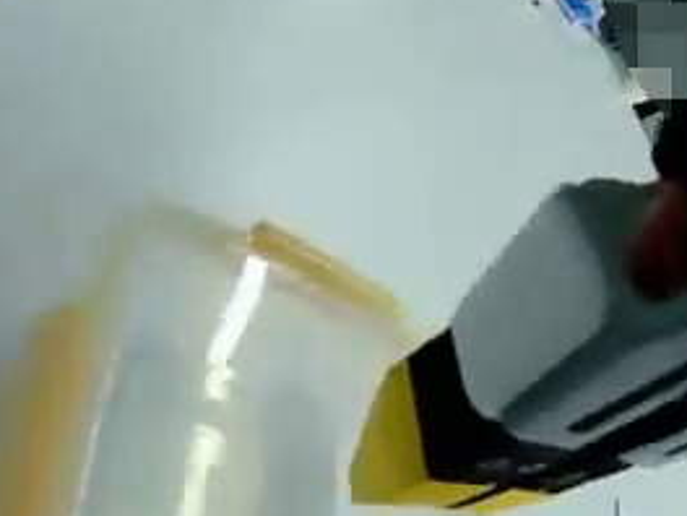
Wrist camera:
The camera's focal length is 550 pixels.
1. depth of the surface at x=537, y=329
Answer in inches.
The estimated depth of the surface at x=537, y=329 from the camera is 3.3in.
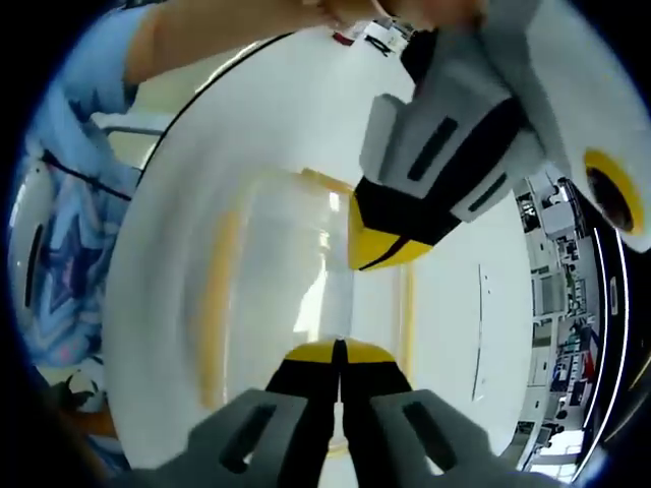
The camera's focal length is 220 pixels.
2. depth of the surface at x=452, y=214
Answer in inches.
The estimated depth of the surface at x=452, y=214 from the camera is 3.6in.
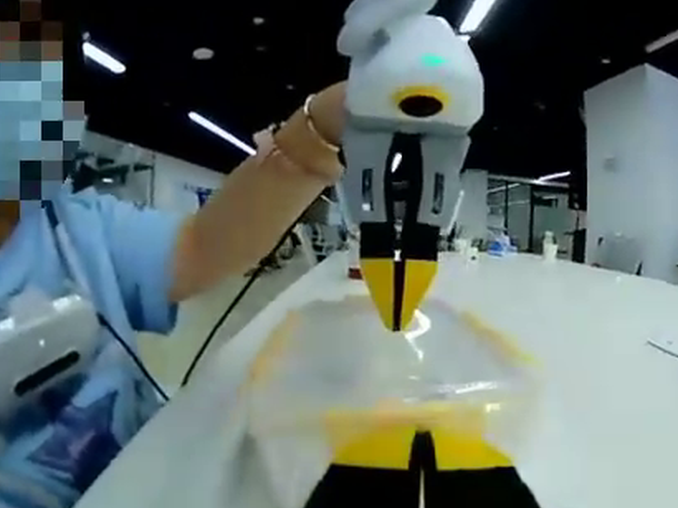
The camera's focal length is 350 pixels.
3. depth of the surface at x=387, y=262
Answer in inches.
The estimated depth of the surface at x=387, y=262 from the camera is 8.1in.
